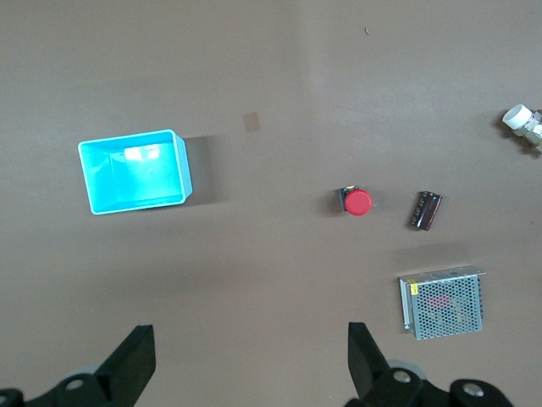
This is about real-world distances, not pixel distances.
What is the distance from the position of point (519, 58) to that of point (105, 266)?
76.1 centimetres

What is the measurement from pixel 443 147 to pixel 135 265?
0.556 meters

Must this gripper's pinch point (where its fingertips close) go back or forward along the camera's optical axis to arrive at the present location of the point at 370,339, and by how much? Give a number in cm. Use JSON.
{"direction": "back", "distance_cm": 3.3}

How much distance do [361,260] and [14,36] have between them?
0.670 m

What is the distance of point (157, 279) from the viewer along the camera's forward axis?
57.1cm

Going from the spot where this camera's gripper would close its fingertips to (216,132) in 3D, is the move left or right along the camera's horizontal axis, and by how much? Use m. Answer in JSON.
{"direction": "left", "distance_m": 0.083}

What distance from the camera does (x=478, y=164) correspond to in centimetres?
53.6

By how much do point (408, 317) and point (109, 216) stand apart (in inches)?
21.19

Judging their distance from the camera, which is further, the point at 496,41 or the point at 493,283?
the point at 493,283

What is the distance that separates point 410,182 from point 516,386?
420 mm

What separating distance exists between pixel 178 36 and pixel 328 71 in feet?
0.803

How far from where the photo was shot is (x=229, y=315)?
57.7cm

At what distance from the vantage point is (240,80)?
0.525 metres

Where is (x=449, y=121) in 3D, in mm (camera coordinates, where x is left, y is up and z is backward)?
(-285, 138, -528)

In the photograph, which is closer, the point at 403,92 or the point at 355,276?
the point at 403,92

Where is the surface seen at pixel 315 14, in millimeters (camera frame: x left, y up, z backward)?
(-65, 301, -510)

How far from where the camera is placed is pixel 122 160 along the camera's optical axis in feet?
1.784

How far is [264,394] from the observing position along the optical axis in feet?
1.959

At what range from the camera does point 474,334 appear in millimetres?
575

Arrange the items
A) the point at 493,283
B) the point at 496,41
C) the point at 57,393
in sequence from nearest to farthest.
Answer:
the point at 57,393 < the point at 496,41 < the point at 493,283

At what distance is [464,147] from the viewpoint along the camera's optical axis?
1.749ft

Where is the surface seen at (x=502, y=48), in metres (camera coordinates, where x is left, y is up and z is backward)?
(-0.360, 0.249, -0.511)

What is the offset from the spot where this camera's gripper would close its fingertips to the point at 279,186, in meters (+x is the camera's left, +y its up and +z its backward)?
(-0.019, 0.096, -0.383)

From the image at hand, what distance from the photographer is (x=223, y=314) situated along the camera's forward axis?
0.577 metres

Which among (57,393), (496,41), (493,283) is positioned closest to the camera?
(57,393)

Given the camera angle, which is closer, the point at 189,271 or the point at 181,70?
the point at 181,70

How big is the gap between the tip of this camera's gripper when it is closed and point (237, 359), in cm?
47.7
